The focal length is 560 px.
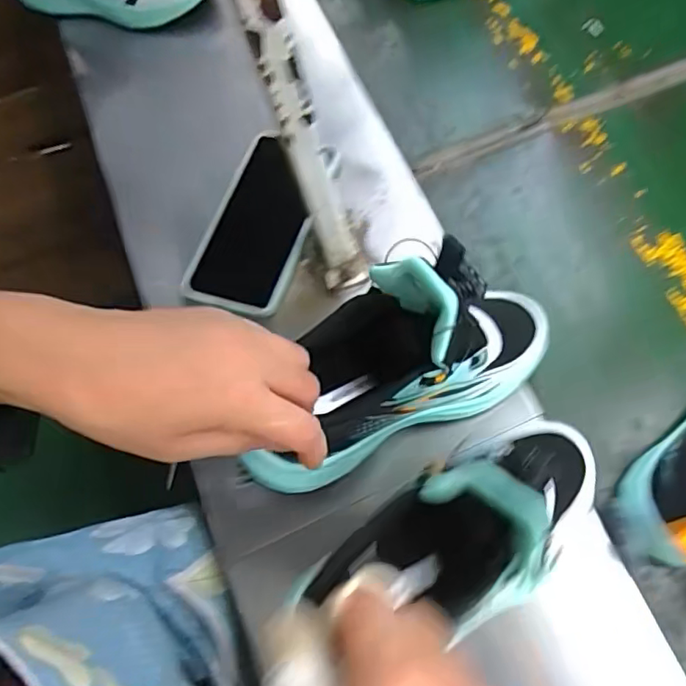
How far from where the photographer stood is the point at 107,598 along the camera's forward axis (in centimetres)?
32.5

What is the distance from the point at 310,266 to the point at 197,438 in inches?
8.98

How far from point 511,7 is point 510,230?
29.1 cm

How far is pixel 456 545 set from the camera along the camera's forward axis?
282 millimetres

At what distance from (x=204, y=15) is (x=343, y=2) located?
0.142 metres

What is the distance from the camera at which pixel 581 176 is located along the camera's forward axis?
1.584 ft

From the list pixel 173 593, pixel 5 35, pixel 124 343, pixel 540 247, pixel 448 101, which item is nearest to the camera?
pixel 124 343

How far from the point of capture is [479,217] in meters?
0.476

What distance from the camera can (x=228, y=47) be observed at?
58.5cm

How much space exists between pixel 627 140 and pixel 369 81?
262mm

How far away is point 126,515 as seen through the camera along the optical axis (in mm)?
470

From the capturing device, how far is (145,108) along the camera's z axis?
560mm

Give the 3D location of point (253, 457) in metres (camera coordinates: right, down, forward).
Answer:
(-0.047, 0.066, 0.335)

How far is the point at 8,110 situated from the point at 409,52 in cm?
61.9

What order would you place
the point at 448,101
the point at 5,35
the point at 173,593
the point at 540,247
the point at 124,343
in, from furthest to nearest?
1. the point at 5,35
2. the point at 448,101
3. the point at 540,247
4. the point at 173,593
5. the point at 124,343

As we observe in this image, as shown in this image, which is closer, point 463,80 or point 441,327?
point 441,327

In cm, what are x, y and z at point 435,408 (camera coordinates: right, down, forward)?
(6.3, 4.3, 36.3)

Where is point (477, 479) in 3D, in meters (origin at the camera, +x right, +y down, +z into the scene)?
(0.060, 0.059, 0.238)

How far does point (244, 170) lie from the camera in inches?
20.35

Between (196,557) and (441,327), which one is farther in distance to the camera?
(196,557)

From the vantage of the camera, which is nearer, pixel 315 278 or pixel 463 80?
pixel 315 278

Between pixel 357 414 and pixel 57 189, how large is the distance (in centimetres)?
84.8

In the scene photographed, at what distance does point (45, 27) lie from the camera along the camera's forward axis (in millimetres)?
1095
